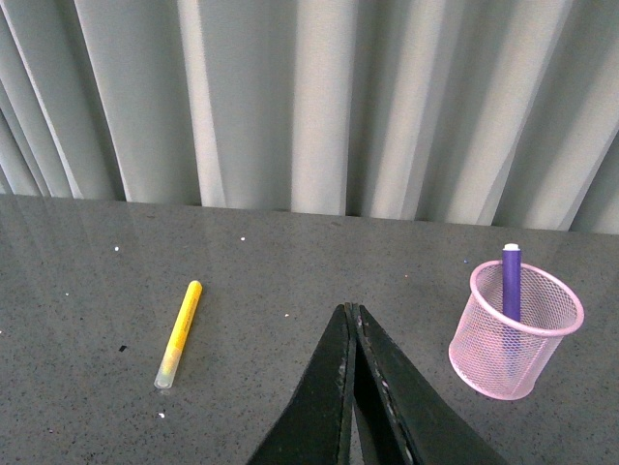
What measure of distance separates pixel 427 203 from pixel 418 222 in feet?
0.134

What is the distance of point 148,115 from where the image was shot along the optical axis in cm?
54.3

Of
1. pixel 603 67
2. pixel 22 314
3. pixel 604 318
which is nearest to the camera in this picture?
pixel 22 314

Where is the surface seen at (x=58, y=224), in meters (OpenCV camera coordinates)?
(-0.369, -0.021, 0.563)

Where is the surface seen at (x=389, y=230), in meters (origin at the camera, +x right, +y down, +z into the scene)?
(0.122, -0.013, 0.591)

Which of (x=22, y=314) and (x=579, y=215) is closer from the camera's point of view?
(x=22, y=314)

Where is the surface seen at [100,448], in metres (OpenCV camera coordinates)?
(-0.164, 0.164, 0.299)

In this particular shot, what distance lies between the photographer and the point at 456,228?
606 millimetres

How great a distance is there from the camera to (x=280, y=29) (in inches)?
19.34

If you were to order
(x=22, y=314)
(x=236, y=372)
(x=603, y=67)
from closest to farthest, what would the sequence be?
(x=236, y=372), (x=22, y=314), (x=603, y=67)

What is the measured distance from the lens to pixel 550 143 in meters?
0.562

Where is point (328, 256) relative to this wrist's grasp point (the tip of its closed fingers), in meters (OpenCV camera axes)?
(0.017, 0.003, 0.425)

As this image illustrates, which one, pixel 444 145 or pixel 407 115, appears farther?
pixel 444 145

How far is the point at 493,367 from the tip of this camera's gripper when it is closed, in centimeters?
29.2

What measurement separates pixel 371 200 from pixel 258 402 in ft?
1.234

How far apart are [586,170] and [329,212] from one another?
0.377 metres

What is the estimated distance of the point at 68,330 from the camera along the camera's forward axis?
395 mm

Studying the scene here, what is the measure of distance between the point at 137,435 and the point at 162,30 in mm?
472

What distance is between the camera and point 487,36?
0.493 metres

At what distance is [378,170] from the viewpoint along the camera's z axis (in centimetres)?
58.3

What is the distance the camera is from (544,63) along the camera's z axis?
464 millimetres

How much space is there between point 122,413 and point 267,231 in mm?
310

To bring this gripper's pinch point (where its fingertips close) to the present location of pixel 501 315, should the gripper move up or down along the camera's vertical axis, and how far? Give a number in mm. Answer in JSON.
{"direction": "down", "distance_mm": 39}

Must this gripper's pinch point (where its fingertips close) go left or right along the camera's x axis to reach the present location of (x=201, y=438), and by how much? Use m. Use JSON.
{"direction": "left", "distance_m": 0.096}

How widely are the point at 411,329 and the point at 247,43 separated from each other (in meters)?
0.399

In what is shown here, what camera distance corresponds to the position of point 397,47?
1.583 feet

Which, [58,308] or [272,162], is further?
[272,162]
